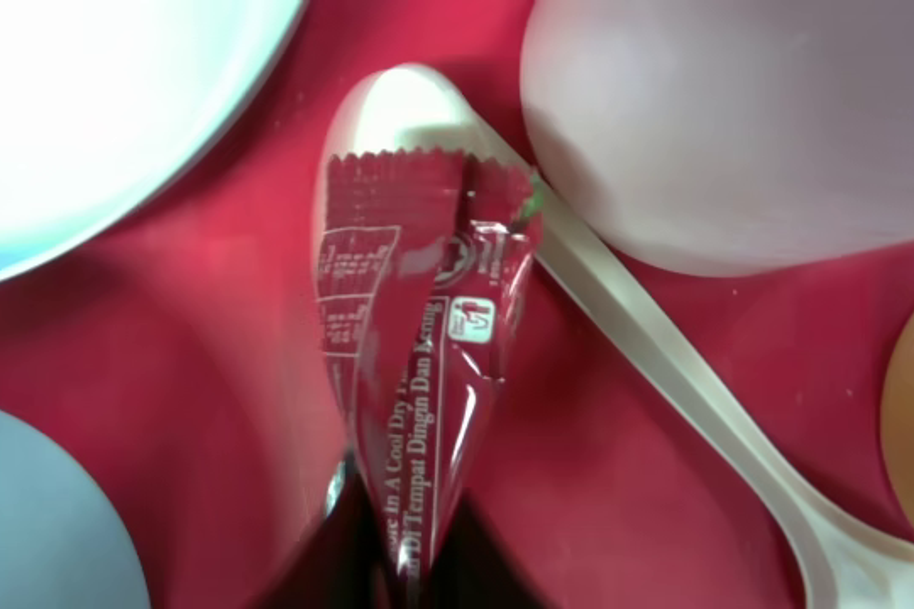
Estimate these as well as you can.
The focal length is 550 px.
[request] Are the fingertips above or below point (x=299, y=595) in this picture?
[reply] above
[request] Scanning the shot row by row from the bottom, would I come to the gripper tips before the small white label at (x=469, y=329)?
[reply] yes
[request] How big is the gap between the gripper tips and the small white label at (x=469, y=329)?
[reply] 3.6 centimeters
